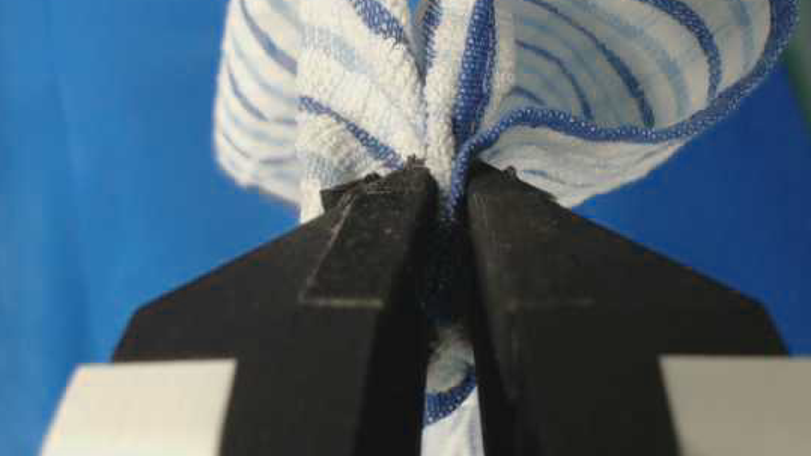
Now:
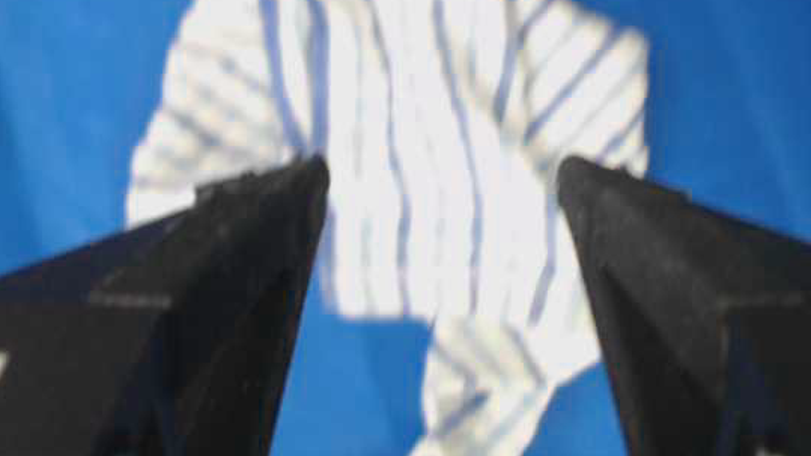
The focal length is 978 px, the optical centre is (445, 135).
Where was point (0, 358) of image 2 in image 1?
on the gripper
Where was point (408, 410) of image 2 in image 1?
out of view
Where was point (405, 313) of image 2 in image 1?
out of view
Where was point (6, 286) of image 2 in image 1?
on the gripper
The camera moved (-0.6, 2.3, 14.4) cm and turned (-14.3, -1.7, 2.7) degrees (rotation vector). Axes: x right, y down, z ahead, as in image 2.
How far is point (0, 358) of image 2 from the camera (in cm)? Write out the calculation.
Same point in image 1: it moves with the camera, so can't triangulate
Depth ≈ 7.6 cm
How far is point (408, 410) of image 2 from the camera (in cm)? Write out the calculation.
Same point in image 1: out of view, so can't triangulate
Depth ≈ 31.3 cm
